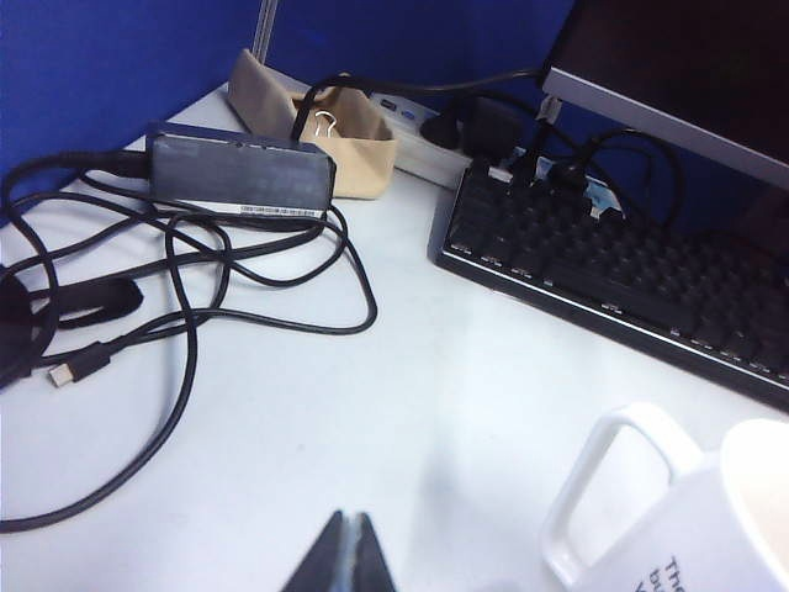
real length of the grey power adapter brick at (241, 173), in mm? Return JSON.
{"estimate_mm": 111}
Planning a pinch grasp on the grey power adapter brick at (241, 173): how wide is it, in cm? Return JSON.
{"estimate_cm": 4.8}
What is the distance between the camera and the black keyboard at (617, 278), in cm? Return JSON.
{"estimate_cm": 42.2}
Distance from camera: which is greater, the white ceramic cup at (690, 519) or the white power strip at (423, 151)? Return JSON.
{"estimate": "white power strip"}
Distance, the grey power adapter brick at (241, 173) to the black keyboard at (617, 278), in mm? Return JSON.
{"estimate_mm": 278}
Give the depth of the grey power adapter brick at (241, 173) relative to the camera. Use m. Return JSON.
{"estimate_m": 0.346}
